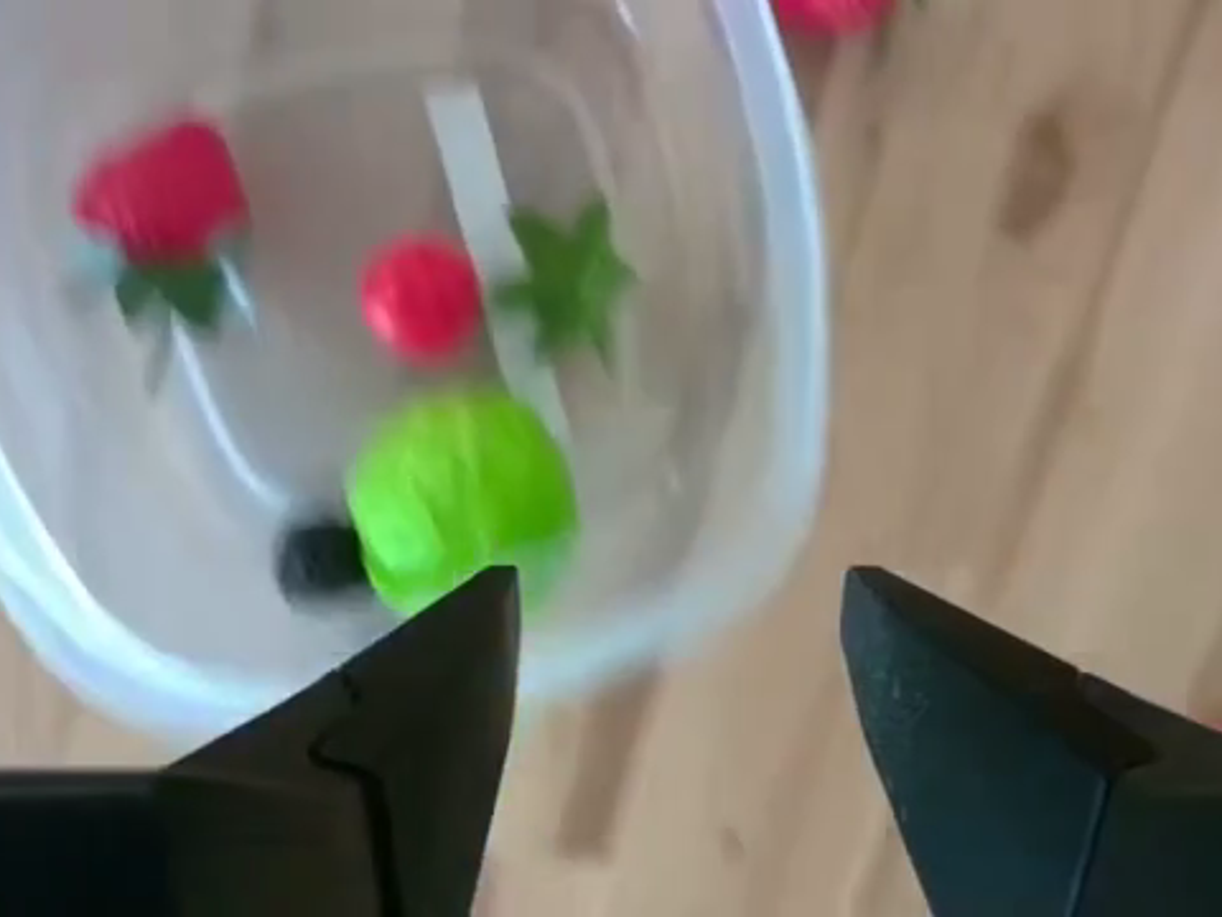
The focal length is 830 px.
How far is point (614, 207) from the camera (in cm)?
19.8
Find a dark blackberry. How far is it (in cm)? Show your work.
Location: (319, 551)
Edges: (322, 520), (322, 597)
Size in pixels = 597 - 520 = 77 px
Physical size ≈ 1.9 cm
Distance = focal length × physical size / size in pixels = 830 × 1.9 / 77 = 20.5 cm
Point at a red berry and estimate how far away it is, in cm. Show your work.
Location: (421, 281)
Edges: (421, 238), (421, 362)
Size in pixels = 362 - 238 = 124 px
Physical size ≈ 2.8 cm
Distance = focal length × physical size / size in pixels = 830 × 2.8 / 124 = 18.7 cm
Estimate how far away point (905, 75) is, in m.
0.200
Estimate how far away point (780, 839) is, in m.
0.260
